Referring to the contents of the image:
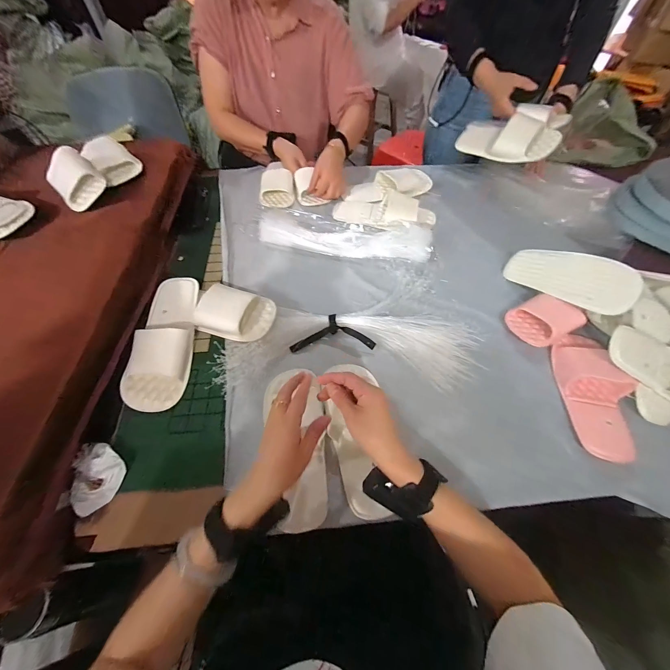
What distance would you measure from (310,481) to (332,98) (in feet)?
3.392

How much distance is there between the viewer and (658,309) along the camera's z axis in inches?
20.95

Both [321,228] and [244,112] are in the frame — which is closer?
[321,228]

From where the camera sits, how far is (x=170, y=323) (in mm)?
567

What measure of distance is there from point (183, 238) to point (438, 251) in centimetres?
65.1

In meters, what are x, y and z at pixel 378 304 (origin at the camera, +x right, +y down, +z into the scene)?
(0.091, -0.063, 0.601)

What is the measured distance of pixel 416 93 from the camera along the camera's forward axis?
6.285 feet

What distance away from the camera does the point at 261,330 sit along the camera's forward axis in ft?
1.767

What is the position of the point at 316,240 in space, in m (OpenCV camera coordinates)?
(-0.046, -0.233, 0.706)

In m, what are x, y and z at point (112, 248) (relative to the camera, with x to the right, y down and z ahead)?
(-0.410, -0.159, 0.529)

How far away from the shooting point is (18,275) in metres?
0.520

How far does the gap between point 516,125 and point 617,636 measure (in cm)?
106.9

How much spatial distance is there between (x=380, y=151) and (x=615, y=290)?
1.225 m

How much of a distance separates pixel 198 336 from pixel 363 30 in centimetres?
204.1

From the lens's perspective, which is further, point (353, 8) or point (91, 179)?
point (353, 8)

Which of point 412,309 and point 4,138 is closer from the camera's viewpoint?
point 412,309

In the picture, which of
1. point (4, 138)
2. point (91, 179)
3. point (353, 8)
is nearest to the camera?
point (91, 179)

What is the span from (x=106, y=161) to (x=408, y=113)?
208.2cm

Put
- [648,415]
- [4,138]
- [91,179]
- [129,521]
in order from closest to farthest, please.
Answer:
[129,521], [648,415], [91,179], [4,138]

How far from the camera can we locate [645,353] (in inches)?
19.07

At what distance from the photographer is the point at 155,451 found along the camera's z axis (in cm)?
46.0

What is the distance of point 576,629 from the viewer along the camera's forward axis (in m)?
0.263

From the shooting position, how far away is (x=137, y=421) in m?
0.477
